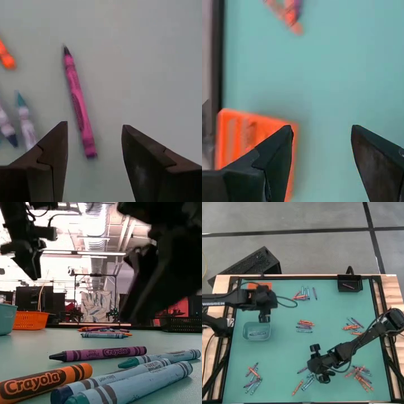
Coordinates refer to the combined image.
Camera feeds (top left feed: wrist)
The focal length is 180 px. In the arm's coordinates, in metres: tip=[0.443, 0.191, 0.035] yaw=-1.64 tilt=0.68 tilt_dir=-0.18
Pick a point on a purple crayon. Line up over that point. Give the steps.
Purple crayon: pixel (78, 104)
Where the gripper would land: (89, 138)
Offset right in the image ~ -0.009 m
Offset up in the image ~ 0.025 m
Image right, in the arm's axes = (cos(yaw), sin(yaw)) = (cos(-1.64), sin(-1.64)) = (-0.069, -0.998)
Image up, in the arm's axes = (-sin(yaw), cos(yaw)) = (0.998, -0.069)
Move = offset right * image right + offset up * image up = -0.009 * (-0.069, -0.998) + 0.025 * (0.998, -0.069) = (0.026, 0.007) m
Target = tip + move = (0.443, 0.191) + (0.026, 0.007) = (0.469, 0.198) m
Length of the move = sqrt(0.026**2 + 0.007**2) = 0.027 m
Lined up already (within 0.02 m)? 0.027 >= 0.02, so no
